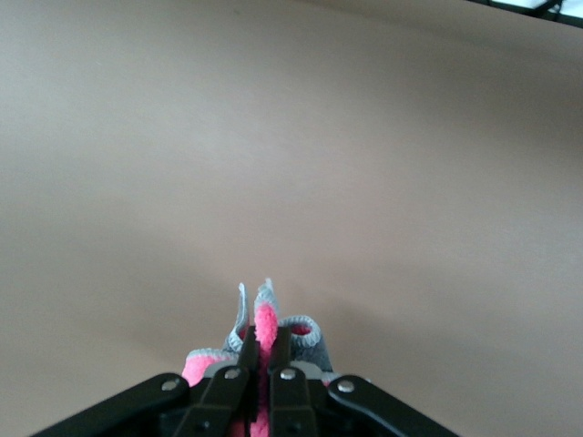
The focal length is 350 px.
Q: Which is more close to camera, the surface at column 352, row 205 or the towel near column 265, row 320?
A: the towel near column 265, row 320
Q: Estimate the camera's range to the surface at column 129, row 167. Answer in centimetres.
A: around 40.0 centimetres
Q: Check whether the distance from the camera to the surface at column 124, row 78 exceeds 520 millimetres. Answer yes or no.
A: no
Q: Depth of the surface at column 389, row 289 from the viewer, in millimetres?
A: around 365 millimetres
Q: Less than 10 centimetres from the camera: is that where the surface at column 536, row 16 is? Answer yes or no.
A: no
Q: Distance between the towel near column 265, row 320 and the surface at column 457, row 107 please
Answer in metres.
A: around 0.304 metres
